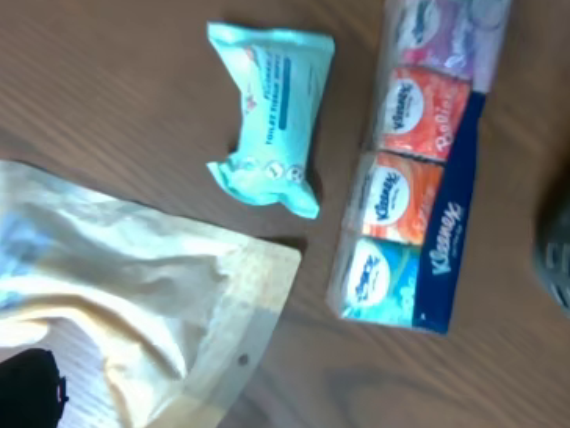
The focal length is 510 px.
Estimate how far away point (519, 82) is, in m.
0.381
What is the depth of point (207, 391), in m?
0.316
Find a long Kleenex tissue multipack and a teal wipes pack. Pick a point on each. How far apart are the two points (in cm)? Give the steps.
Long Kleenex tissue multipack: at (396, 267), depth: about 31.3 cm
Teal wipes pack: at (277, 58), depth: about 32.8 cm
Gap in the image plane: about 15.2 cm
Depth gap = 32.8 - 31.3 = 1.5 cm
Straight-line distance = sqrt(gap in the image plane^2 + depth gap^2) = sqrt(15.2^2 + 1.5^2) = 15.3 cm
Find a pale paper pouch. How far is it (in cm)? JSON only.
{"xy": [169, 286], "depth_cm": 33.5}
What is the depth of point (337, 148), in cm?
37.0
